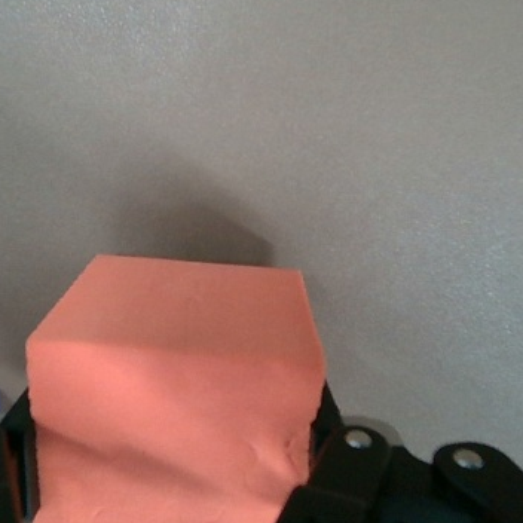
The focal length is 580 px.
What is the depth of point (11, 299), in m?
0.19
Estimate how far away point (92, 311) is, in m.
0.13
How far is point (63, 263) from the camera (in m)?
0.19
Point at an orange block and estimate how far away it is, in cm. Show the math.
Pixel: (176, 372)
Endpoints: (30, 395), (320, 395)
Size in the image = 320 - 30 = 290 px
Real size ≈ 6.0 cm
Distance from the camera = focal length × real size / size in the image = 580 × 6.0 / 290 = 12.0 cm
